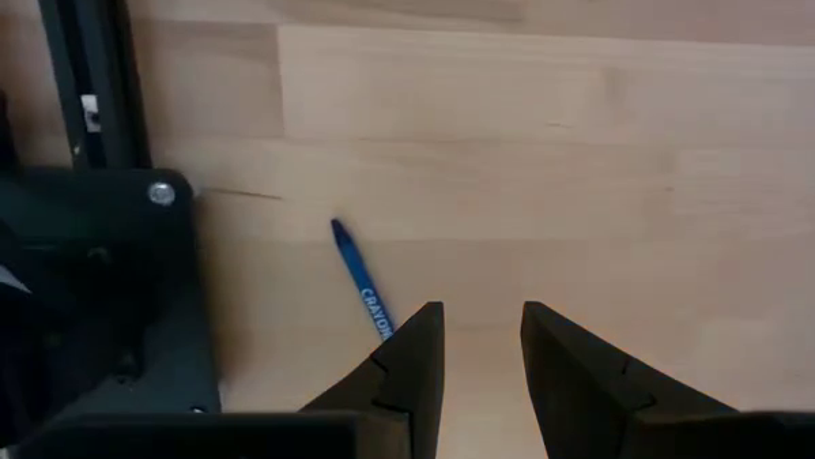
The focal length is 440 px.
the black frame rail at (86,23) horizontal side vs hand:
left
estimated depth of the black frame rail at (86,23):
0.16 metres
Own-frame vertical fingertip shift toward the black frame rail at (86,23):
up
